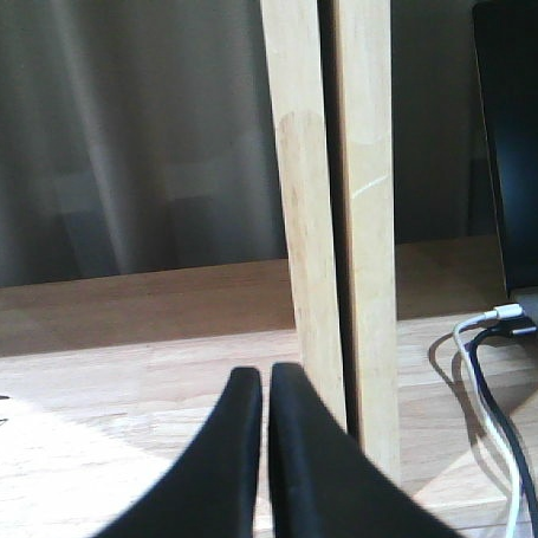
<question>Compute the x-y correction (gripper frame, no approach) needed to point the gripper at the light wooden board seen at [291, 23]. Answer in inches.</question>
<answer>Right by 0.4 inches, then up by 2.9 inches.</answer>
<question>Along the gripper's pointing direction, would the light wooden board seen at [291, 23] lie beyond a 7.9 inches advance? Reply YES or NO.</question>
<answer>NO.</answer>
